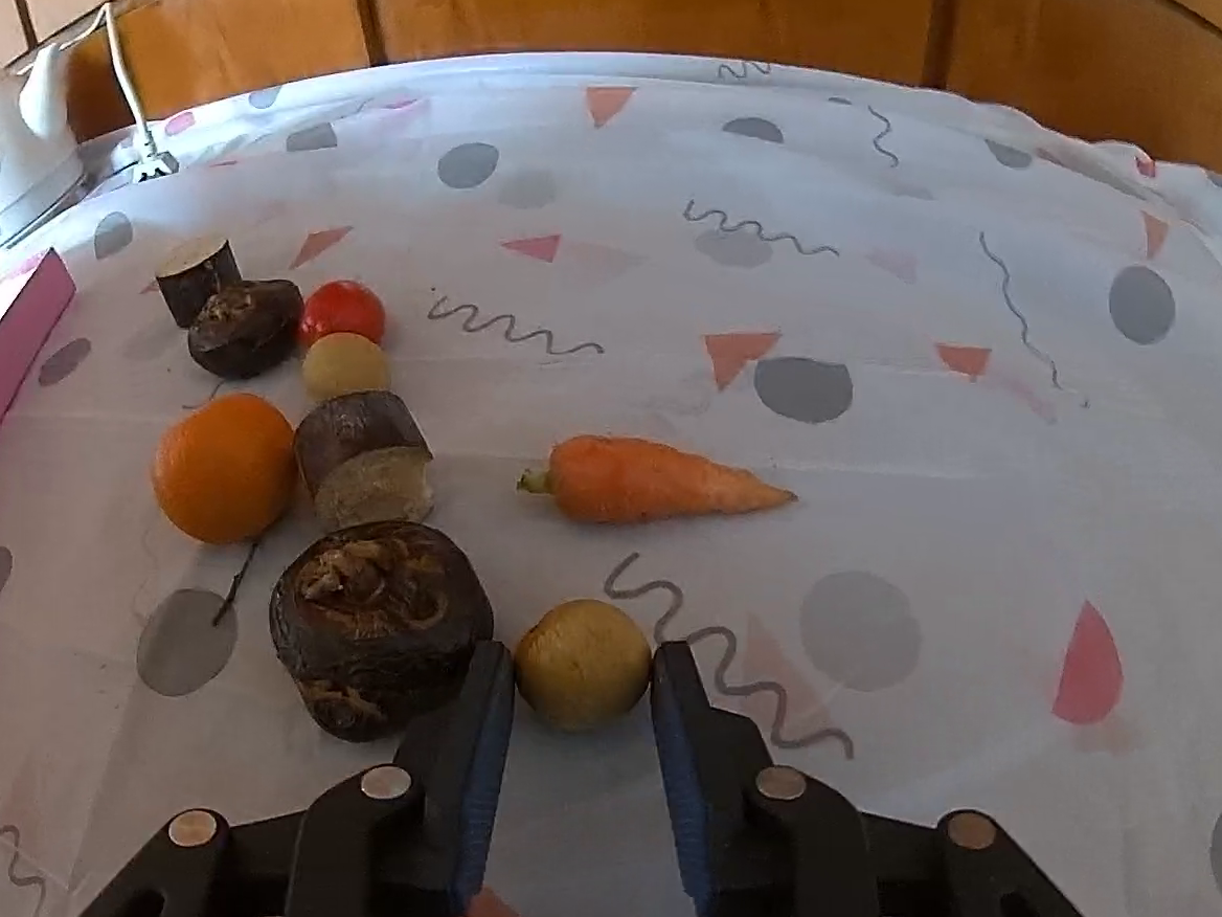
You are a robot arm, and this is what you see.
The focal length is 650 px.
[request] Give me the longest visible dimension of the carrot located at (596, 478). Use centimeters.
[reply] 6.1
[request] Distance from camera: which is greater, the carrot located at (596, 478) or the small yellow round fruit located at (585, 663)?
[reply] carrot
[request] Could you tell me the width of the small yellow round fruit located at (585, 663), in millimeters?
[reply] 25
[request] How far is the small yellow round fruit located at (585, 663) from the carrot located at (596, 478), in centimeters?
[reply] 4.8
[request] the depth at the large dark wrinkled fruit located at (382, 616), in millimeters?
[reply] 118
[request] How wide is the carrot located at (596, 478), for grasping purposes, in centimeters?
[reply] 1.8
